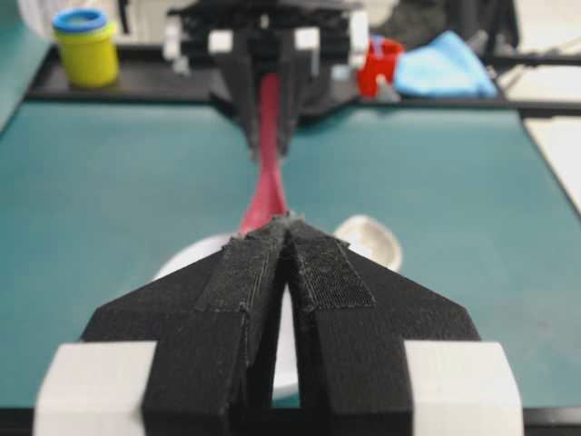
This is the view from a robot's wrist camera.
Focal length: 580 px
> Report the depth value at the blue lid at column 67, row 22. Roughly is fine.
73 cm
> Camera distance of the blue cloth at column 444, row 65? Roughly is fine.
83 cm
> I want to know how far the surface at column 140, row 262 is from the camera. Roughly is fine.
49 cm
> The surface at column 26, row 190 — depth? Roughly is fine.
57 cm
